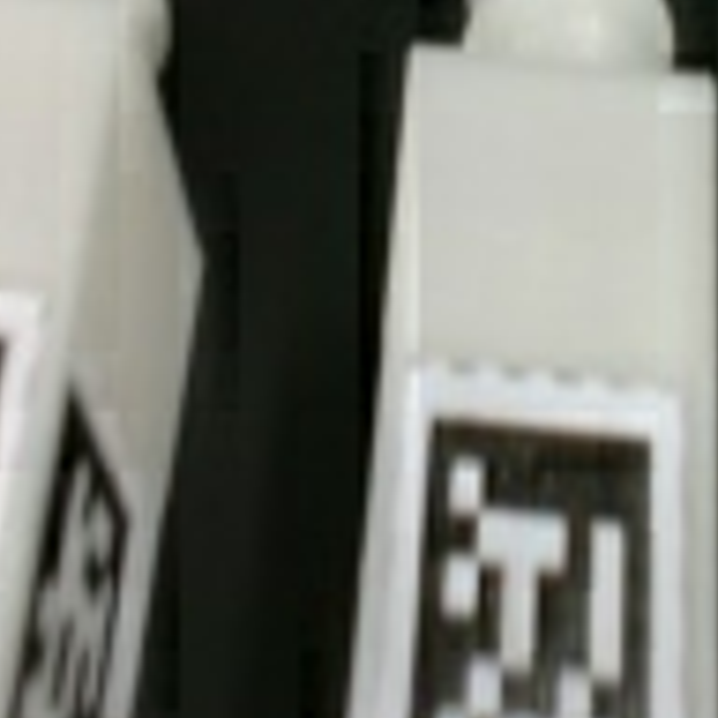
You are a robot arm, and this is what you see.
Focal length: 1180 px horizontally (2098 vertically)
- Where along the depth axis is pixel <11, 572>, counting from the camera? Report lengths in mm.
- 104 mm or so.
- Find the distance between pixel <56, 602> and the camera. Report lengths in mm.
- The camera is 111 mm from pixel <56, 602>.
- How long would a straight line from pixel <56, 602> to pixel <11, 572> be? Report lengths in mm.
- I'd say 7 mm.
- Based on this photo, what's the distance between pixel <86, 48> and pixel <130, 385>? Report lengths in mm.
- I get 20 mm.
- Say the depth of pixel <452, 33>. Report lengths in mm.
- 148 mm or so.
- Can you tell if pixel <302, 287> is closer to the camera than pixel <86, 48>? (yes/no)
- No
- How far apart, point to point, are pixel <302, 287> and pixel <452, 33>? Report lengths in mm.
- Approximately 27 mm.
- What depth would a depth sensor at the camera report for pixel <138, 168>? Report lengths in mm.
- Maybe 122 mm.
